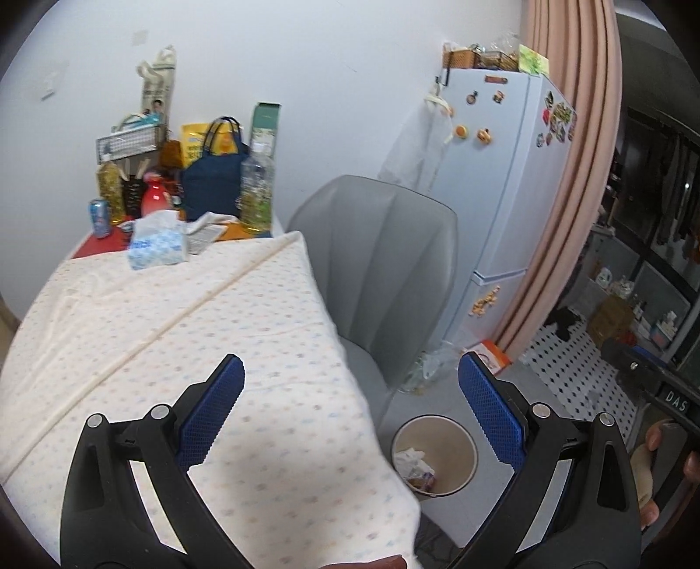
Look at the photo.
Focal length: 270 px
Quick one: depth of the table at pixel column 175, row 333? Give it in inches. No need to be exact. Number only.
14
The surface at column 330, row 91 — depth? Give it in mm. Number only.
887
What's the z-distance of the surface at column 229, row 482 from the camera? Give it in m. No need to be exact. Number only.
0.20
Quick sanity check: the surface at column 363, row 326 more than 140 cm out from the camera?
no
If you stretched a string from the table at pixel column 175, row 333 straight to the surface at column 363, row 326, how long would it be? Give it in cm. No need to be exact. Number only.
54
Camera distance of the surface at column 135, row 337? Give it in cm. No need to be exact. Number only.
31
